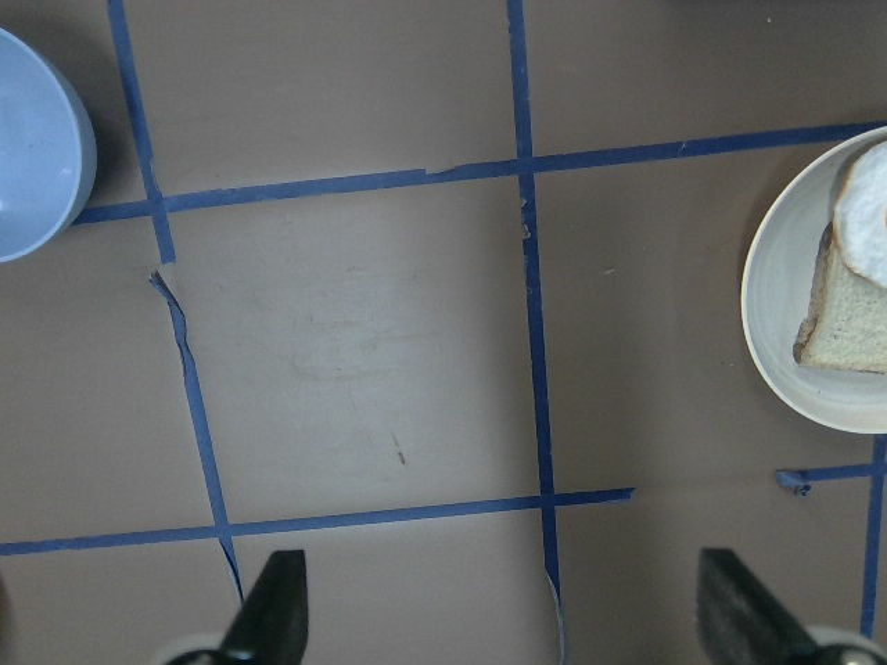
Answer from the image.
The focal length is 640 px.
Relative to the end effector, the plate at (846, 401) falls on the right.
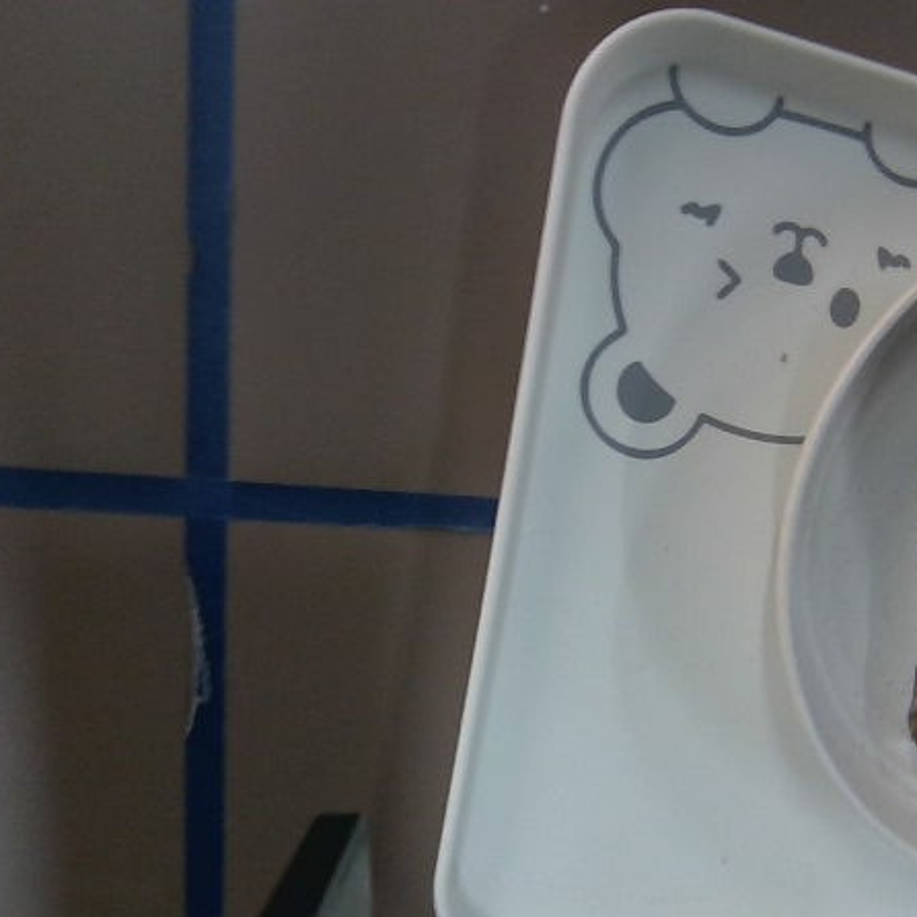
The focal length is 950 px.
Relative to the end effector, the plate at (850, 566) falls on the right.
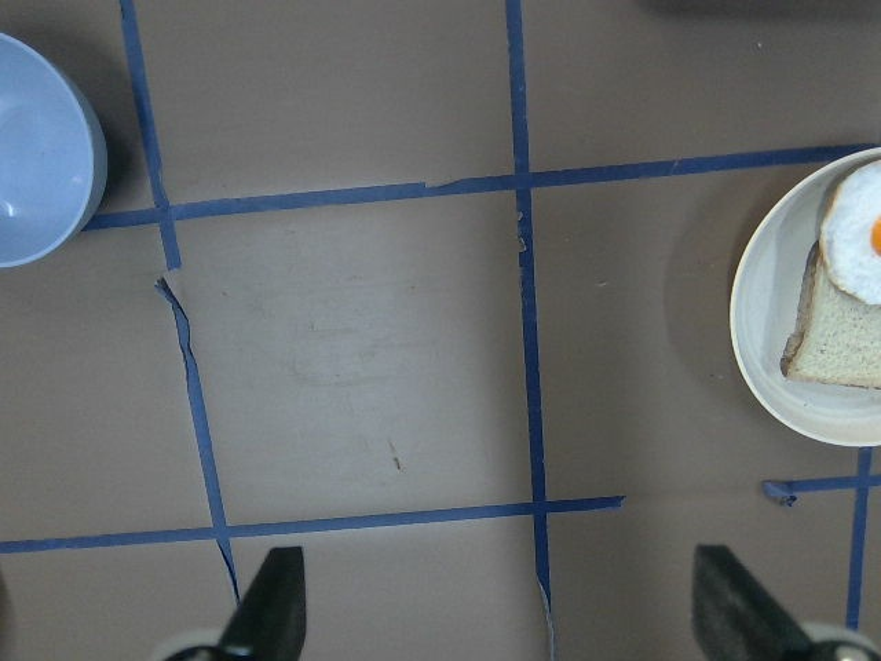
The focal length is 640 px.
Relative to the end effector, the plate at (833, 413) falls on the right.
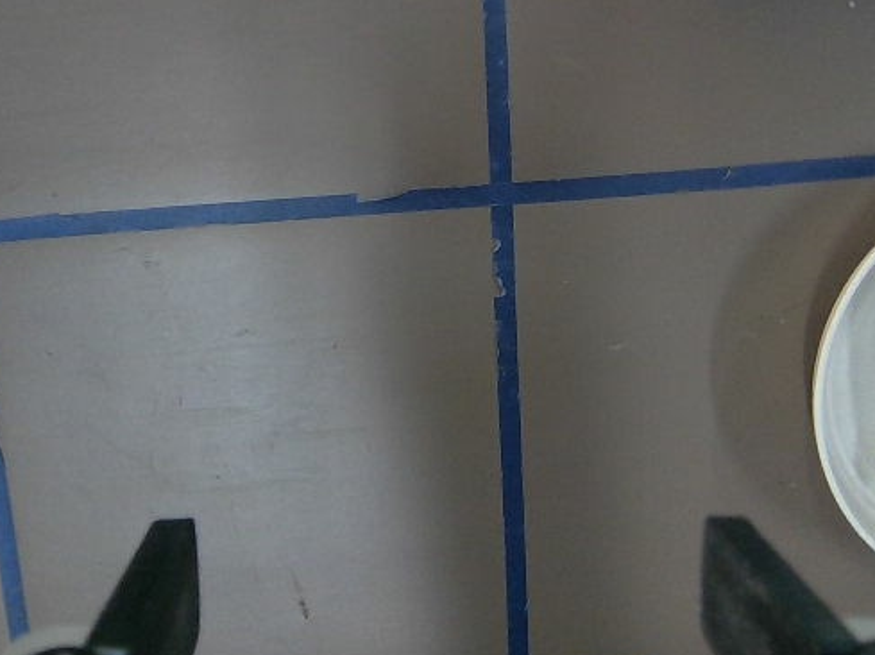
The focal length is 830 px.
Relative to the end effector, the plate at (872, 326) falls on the right.
